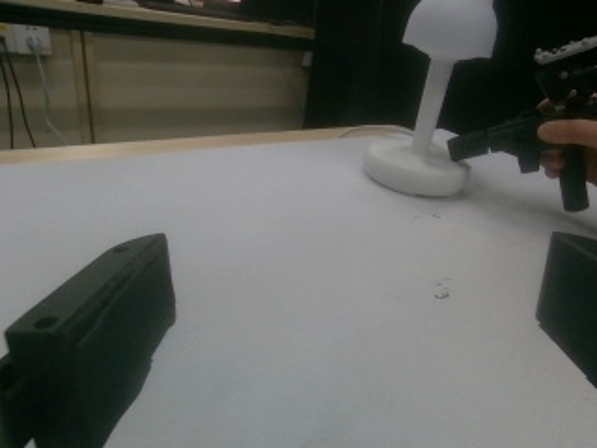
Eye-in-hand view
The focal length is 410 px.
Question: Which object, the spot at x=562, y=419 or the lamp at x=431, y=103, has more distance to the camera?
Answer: The lamp at x=431, y=103 is the farther one.

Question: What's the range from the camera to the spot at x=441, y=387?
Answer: Depth: 20.0 cm.

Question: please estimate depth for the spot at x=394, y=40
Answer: Somewhere near 118.6 cm.

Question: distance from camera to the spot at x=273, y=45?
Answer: 161.8 cm, roughly.

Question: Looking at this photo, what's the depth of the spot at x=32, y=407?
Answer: I'd say 6.2 cm.

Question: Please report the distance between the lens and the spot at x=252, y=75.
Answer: It's roughly 171.5 cm from the lens.

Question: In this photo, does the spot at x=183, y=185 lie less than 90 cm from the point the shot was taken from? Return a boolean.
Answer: True

